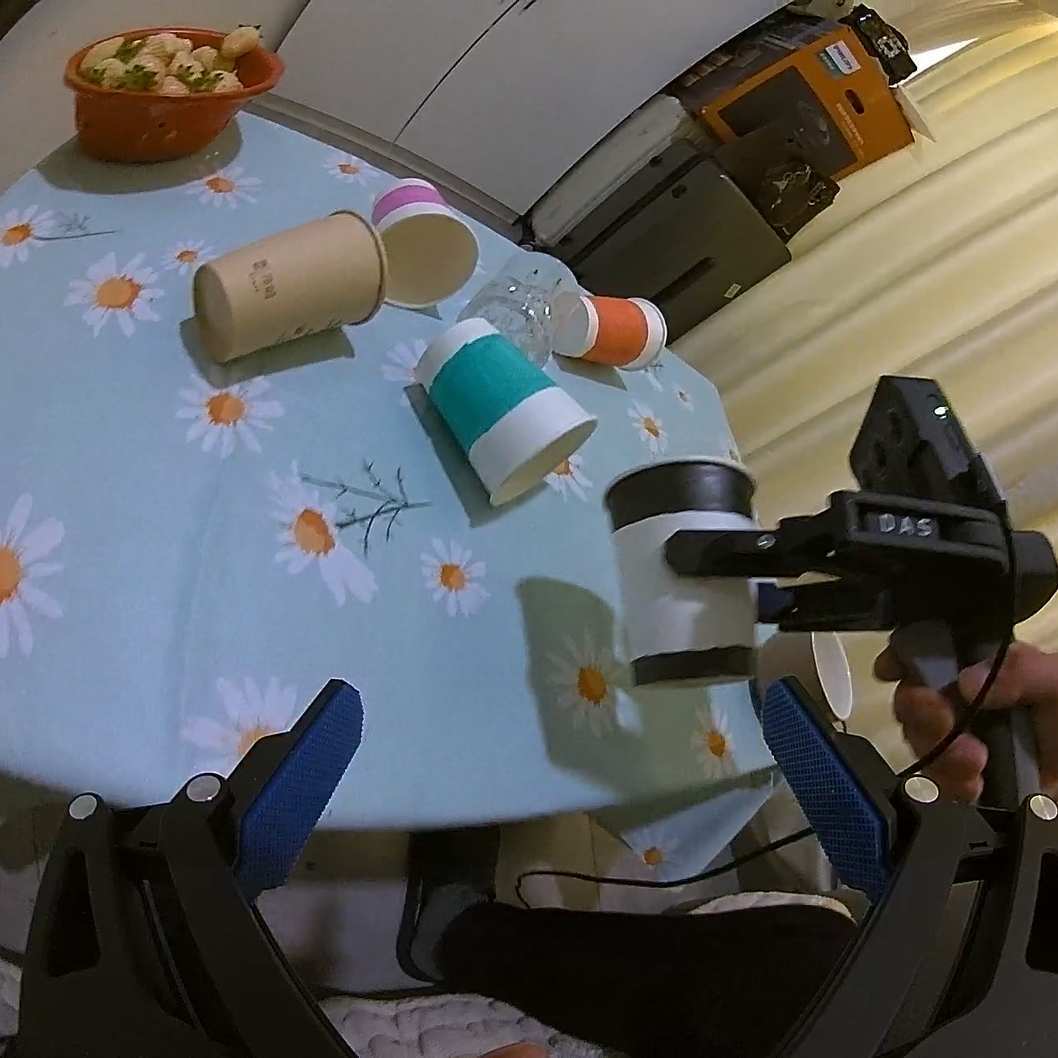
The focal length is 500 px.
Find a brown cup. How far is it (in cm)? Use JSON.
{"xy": [291, 286], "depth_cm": 18.3}
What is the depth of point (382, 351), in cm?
27.5
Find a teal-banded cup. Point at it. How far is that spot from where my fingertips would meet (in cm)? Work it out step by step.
Where the fingertips would meet: at (564, 675), depth ≈ 13.1 cm
Teal-banded cup: at (503, 408), depth ≈ 24.7 cm
Ahead = object depth − fingertip depth = 24.7 − 13.1 = 11.6 cm
Right of the fingertips ≈ -3.1 cm
Down from the fingertips ≈ -10.3 cm
Distance = √(ahead² + right² + down²) = √(11.6² + (-3.1)² + (-10.3)²) = 15.8 cm
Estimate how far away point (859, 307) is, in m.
0.944
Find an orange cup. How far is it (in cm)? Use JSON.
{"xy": [617, 326], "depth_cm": 39.3}
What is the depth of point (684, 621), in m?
0.187
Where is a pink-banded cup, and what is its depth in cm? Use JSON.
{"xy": [426, 237], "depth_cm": 25.9}
